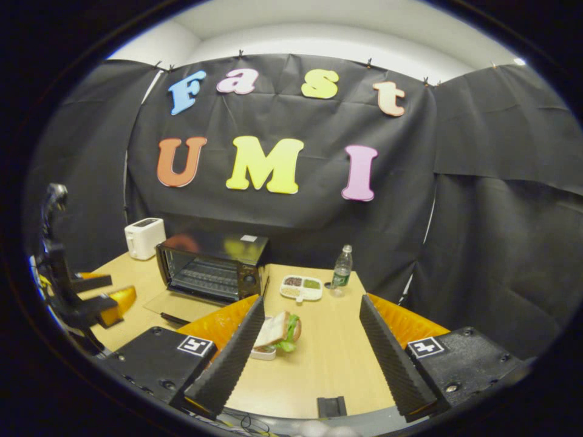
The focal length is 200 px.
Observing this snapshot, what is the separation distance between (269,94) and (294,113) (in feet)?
0.64

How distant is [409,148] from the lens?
0.83m

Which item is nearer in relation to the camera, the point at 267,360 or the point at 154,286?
the point at 267,360

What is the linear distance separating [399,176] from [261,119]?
0.77 m

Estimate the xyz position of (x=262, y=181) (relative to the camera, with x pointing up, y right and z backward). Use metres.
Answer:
(0.200, -0.142, -0.910)

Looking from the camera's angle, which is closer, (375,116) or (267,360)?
(267,360)

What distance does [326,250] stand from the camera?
0.93 m

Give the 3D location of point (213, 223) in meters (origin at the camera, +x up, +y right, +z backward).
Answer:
(-0.024, -0.396, -0.936)

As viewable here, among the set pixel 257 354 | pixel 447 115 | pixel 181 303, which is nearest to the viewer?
pixel 257 354

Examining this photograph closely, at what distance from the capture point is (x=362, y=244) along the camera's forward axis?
921 mm

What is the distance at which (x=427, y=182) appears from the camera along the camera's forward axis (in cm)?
83.9

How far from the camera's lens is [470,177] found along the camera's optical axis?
58.8cm

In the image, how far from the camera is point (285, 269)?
852 millimetres

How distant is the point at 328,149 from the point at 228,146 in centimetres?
49.1

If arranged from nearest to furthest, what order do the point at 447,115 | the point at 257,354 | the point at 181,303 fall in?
the point at 257,354, the point at 181,303, the point at 447,115

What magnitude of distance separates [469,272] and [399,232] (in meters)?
0.45

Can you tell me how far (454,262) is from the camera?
0.64 m

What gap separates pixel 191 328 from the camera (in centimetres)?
8.6

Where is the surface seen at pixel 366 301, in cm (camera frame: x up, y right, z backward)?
(-6.9, 5.3, -12.2)

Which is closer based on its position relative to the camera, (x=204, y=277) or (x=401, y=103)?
(x=204, y=277)

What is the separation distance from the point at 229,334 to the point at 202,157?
39.58 inches

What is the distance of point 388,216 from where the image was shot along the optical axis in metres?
0.90

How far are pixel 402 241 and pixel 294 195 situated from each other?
0.62m
